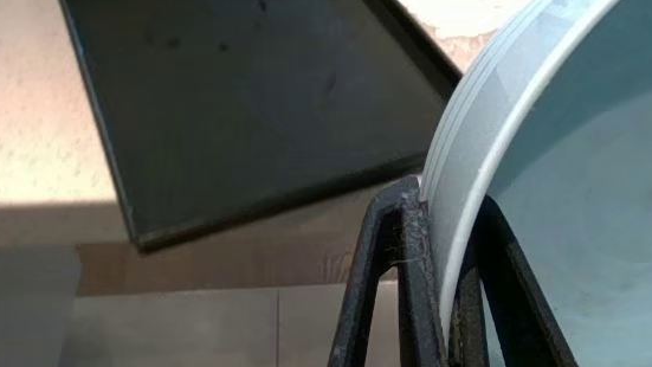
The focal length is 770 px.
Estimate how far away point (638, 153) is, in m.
0.20
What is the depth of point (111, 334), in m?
1.43
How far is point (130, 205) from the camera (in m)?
0.45
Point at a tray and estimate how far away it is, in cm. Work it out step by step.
Position in the image: (266, 76)
Endpoints: (92, 105), (405, 12)
Size in pixels = √((405 − 92)² + (105 − 12)²) = 327 px
Actual size ≈ 24.3 cm
Distance = focal length × actual size / size in pixels = 770 × 24.3 / 327 = 57.2 cm
